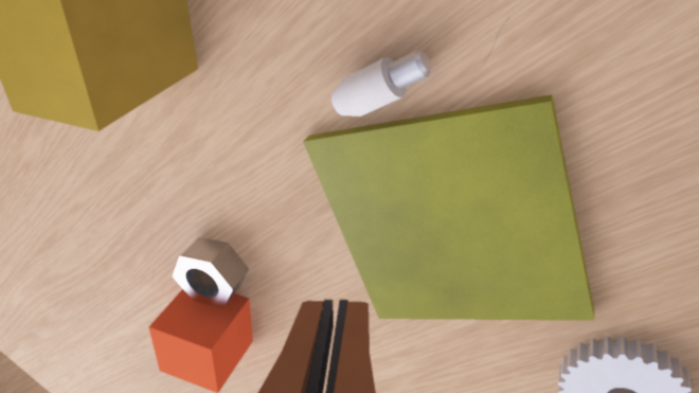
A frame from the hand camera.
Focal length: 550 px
Distance from the claw tips to the gear at x=632, y=371 is estimated at 0.188 metres.
The axial distance from the jaws to the block at x=90, y=4 is 0.103 metres.
The tile at x=460, y=214 is positioned to the gripper's right.
The left-right offset of the block at x=201, y=339 with respect to the end effector is 0.088 metres to the left.
In the plane at right angles to the fingers, the tool must move to align with the plug at x=379, y=84 by 0.006 metres to the right and 0.017 metres up.
In the camera picture, the vertical way to aim at the block at x=201, y=339 is down.
I need to move sideways to line up with the block at x=90, y=4, and the move is 0.087 metres to the left.
